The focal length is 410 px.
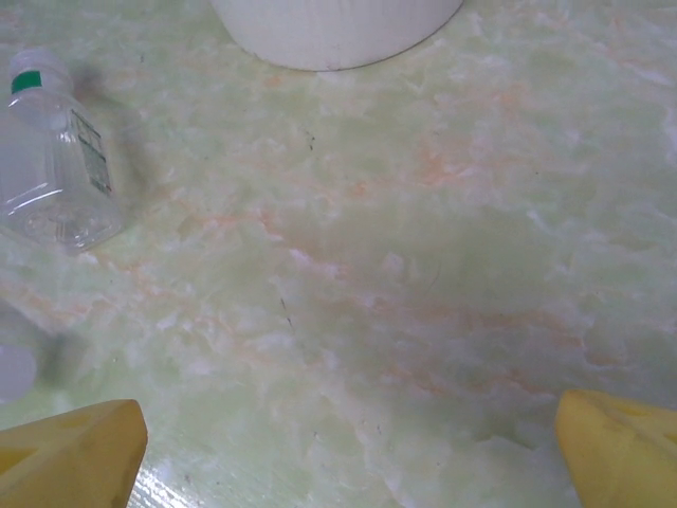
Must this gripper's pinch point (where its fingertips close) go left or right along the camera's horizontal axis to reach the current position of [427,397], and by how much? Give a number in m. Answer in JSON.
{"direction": "right", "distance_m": 0.044}

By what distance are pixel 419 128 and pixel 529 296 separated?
13.1 centimetres

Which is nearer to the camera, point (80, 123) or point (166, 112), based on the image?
point (80, 123)

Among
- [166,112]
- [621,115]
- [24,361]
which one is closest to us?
[24,361]

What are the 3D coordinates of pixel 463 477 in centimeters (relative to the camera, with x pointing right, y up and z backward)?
(6.0, -10.9, -20.0)

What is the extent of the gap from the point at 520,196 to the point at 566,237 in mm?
36

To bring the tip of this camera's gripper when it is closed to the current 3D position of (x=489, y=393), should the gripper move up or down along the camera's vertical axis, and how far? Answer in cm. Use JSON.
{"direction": "down", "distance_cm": 3.5}

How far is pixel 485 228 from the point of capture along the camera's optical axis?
245 millimetres

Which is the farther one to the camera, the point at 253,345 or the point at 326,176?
the point at 326,176

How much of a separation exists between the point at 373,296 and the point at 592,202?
140mm

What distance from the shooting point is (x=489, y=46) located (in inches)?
11.66

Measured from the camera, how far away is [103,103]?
13.51 inches

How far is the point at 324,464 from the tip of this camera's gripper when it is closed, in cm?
14.0

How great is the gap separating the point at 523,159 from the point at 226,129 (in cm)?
20.9

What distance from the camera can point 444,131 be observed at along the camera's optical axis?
0.902 ft

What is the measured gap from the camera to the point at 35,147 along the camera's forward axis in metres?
0.265

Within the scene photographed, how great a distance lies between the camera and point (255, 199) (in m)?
0.281

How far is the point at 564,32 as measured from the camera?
0.289m

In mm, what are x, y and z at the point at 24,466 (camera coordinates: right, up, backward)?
(-50, -34, -65)

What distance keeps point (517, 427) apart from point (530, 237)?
0.104 m

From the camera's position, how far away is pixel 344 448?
21.4 cm

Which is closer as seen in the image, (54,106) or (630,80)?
(630,80)

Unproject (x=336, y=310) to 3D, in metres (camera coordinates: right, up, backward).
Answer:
(-0.003, -0.033, -0.242)

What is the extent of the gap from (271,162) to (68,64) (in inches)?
9.49

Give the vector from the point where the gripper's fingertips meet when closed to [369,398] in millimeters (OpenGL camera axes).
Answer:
(13, -41, -128)

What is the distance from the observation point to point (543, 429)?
0.662 feet

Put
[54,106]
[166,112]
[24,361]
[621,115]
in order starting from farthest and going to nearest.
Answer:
[166,112]
[54,106]
[621,115]
[24,361]
